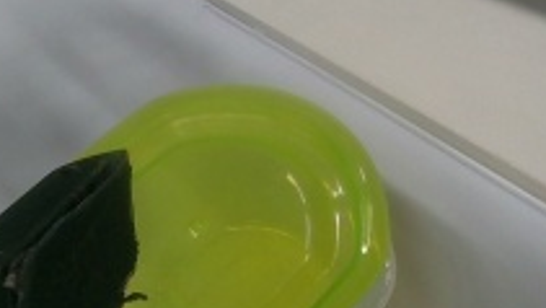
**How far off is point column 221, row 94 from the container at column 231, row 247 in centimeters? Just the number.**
6.0

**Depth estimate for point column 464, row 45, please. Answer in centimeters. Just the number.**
24.4

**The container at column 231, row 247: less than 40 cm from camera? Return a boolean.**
true

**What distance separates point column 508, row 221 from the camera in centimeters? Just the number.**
20.2

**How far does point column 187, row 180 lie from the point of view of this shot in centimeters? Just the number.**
18.4

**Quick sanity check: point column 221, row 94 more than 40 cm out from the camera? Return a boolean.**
false

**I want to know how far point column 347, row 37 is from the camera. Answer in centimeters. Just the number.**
26.5

